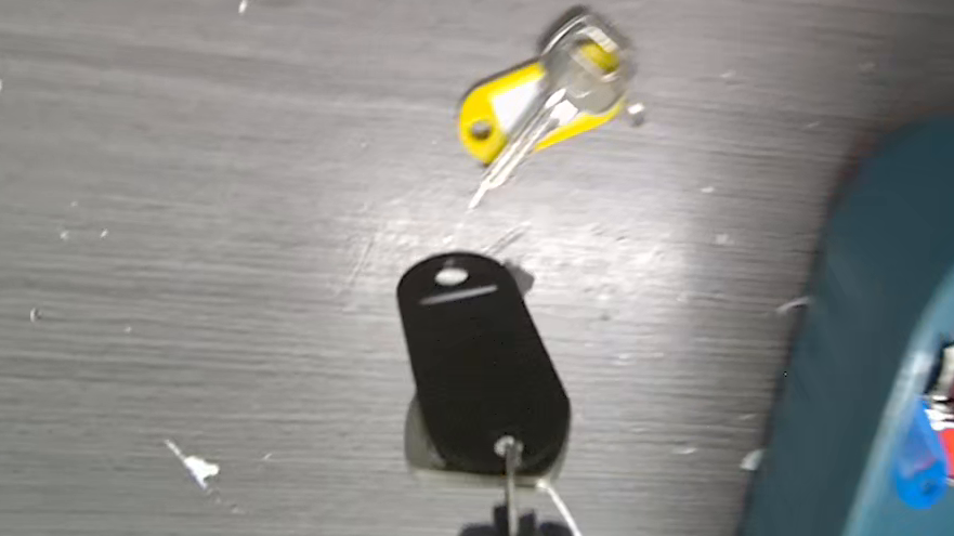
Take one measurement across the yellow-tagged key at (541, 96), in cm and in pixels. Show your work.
Physical size ≈ 5.2 cm
Opposite edges: (464, 146), (627, 43)
Apparent size = √((627 − 464)² + (146 − 43)²) = 193 px
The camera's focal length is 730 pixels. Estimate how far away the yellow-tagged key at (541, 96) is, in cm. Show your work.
Distance = focal length × physical size / apparent size = 730 × 5.2 / 193 = 19.7 cm
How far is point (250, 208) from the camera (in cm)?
20.9
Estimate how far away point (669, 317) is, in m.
0.23
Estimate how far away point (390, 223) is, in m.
0.21
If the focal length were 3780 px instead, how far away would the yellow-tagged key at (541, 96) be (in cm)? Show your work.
Distance = focal length × physical size / apparent size = 3780 × 5.2 / 193 = 101.8 cm
